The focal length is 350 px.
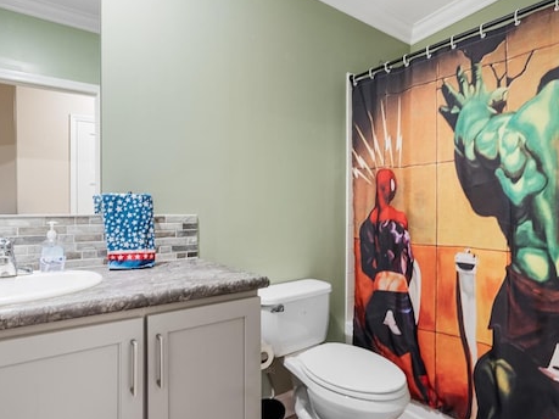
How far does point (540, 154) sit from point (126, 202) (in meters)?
1.56

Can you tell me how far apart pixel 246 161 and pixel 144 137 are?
0.49m

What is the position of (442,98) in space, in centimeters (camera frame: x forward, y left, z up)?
(167, -76, 52)

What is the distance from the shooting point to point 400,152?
1854 mm

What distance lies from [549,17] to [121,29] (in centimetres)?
164

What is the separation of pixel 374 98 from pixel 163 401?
1.77 meters

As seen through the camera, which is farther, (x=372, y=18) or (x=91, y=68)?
(x=372, y=18)

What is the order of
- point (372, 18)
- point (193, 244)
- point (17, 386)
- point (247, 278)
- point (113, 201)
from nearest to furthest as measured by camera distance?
1. point (17, 386)
2. point (247, 278)
3. point (113, 201)
4. point (193, 244)
5. point (372, 18)

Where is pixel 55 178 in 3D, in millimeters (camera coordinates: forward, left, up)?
(1216, 804, 110)

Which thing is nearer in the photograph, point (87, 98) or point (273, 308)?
point (87, 98)

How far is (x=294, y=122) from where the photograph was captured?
1886 millimetres

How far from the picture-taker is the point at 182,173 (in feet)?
4.91

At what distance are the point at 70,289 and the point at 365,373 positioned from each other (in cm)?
111

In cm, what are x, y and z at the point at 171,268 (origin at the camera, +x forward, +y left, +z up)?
(125, 40, -22)

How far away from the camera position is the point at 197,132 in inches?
61.0

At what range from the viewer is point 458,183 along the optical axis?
1611 millimetres

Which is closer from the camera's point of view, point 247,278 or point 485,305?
point 247,278

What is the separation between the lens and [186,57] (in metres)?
1.53

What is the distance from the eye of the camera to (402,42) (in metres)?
2.40

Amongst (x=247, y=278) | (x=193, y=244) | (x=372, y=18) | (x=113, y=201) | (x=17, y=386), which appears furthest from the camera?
(x=372, y=18)

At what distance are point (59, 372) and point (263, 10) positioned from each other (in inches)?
69.3

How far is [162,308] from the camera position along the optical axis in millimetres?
891

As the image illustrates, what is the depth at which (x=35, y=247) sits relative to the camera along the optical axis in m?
1.15
